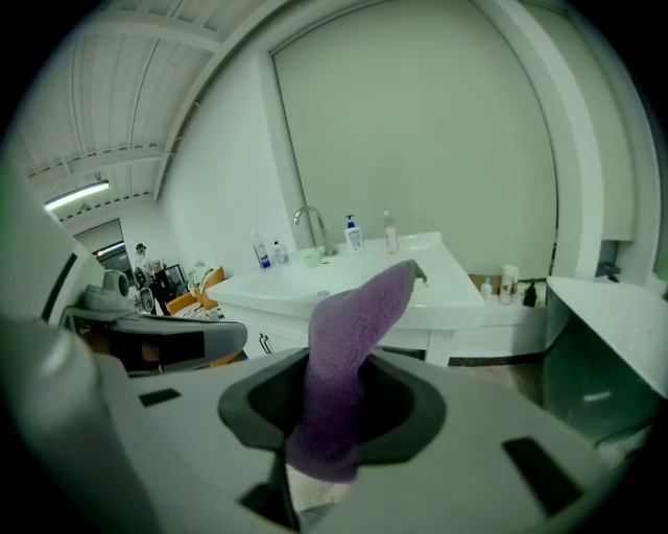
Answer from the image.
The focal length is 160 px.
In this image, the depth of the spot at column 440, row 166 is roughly sixty centimetres.
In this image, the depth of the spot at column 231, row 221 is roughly one hundred eleven centimetres.
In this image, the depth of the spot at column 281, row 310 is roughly thirty-eight centimetres.
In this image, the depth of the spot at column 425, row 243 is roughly fifty-nine centimetres.
